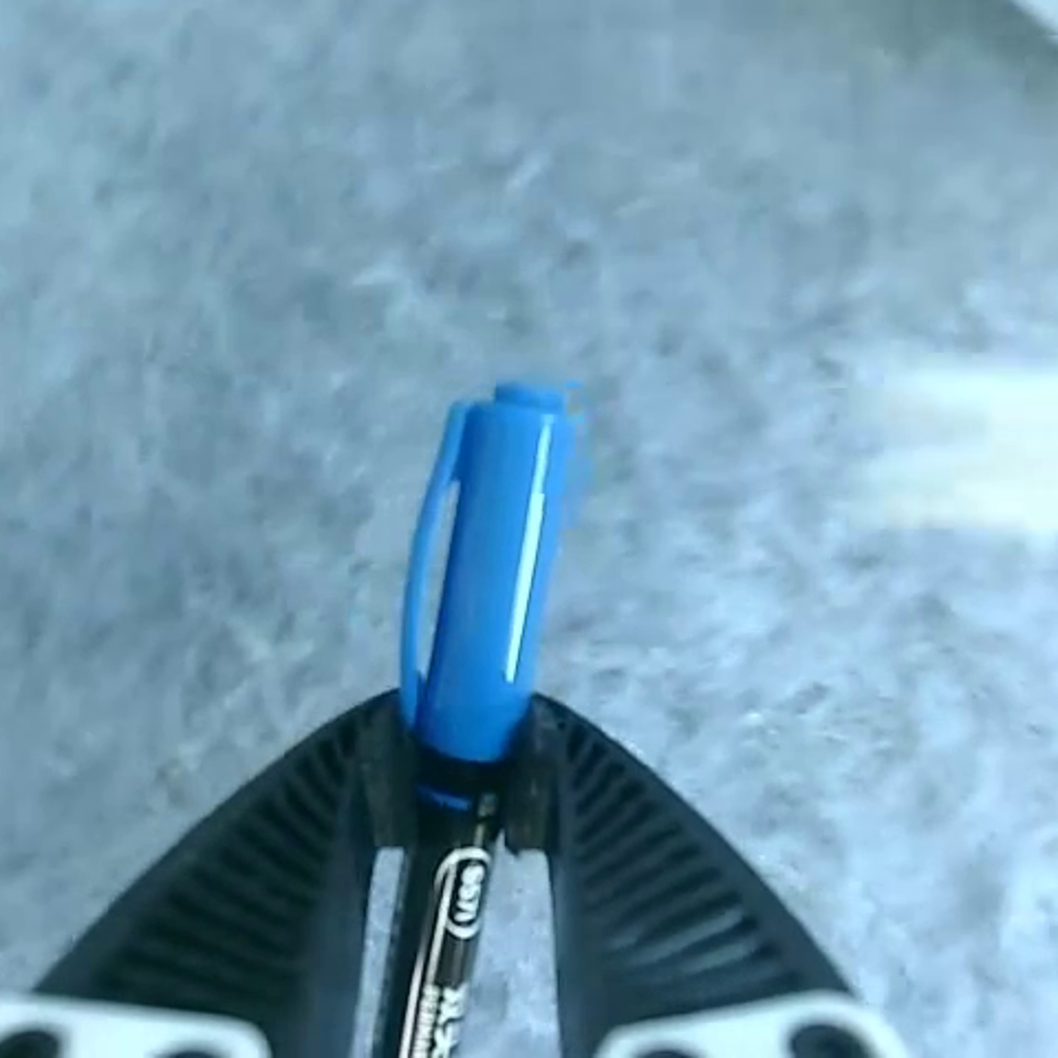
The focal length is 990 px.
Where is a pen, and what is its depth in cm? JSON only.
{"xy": [503, 457], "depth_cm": 11.4}
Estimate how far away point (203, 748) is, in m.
0.15
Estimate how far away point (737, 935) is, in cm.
8.7
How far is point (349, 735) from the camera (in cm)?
11.6
